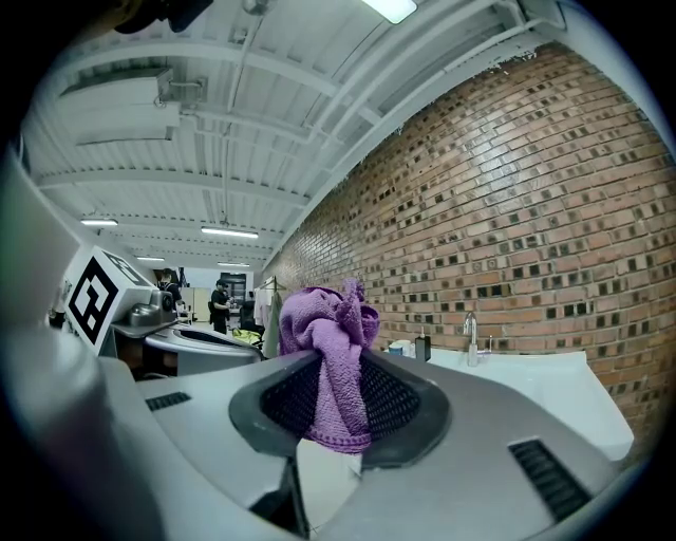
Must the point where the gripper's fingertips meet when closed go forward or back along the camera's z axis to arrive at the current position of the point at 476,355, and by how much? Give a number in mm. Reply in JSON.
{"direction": "forward", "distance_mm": 413}

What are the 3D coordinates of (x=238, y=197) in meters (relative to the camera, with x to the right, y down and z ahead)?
(-1.796, -1.300, 2.354)

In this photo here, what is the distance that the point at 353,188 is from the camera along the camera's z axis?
1.48 m

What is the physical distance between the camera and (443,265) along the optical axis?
0.77m

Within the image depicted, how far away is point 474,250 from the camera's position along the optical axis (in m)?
0.64

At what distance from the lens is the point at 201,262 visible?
3.69m

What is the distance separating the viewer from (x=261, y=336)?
2495 millimetres

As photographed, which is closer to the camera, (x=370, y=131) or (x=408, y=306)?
(x=408, y=306)

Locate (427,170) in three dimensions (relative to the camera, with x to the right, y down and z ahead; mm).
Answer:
(543, -641, 845)

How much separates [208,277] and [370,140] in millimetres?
5313

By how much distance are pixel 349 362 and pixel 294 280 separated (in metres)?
2.74

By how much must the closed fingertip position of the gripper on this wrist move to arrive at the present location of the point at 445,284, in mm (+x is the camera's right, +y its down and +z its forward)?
(549, 15, 646)

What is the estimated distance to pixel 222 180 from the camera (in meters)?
1.81

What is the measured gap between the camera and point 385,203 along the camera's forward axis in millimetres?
1130

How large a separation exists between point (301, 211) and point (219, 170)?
1.48 m

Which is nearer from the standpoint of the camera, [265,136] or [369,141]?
[369,141]

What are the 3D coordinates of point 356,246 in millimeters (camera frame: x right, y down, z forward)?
(130, -218, 1376)

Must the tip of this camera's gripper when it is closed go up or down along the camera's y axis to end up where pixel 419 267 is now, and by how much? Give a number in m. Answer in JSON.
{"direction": "up", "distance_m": 0.076}

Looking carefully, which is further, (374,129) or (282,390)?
(374,129)

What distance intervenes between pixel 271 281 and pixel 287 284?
623mm

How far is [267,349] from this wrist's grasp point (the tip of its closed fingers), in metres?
2.36

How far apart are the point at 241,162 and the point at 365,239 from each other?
1965 millimetres

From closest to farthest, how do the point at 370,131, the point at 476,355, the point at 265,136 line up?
the point at 476,355, the point at 370,131, the point at 265,136

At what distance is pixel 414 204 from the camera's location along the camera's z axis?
924 millimetres

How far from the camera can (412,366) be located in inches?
2.93

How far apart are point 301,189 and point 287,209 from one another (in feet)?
2.14

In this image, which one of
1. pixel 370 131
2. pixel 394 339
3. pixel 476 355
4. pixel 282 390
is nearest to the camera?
pixel 282 390
